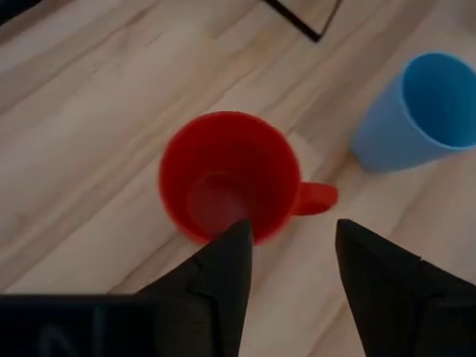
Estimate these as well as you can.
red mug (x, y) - (228, 178)
